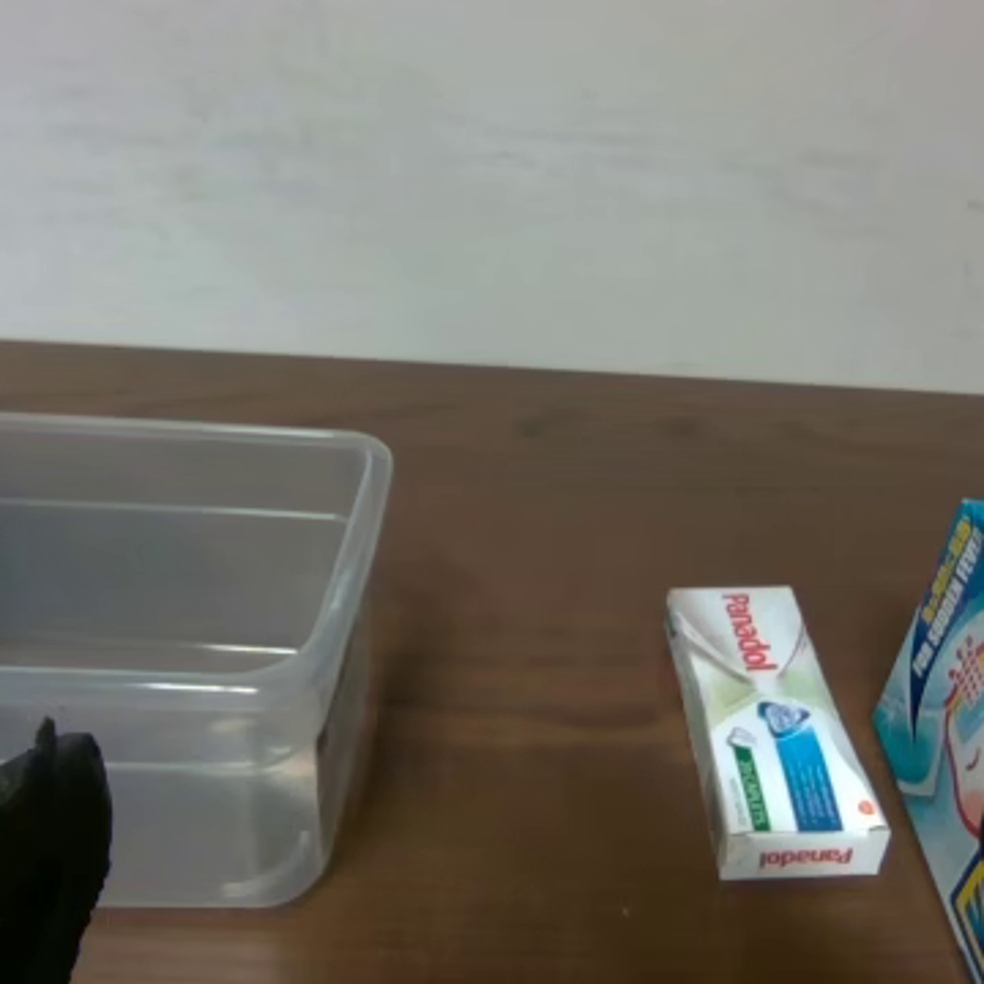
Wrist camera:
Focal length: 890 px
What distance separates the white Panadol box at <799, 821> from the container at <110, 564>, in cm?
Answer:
26.3cm
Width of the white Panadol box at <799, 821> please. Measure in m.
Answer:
0.050m
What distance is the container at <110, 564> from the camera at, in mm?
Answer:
337mm
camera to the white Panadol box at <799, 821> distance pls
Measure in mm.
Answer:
270mm
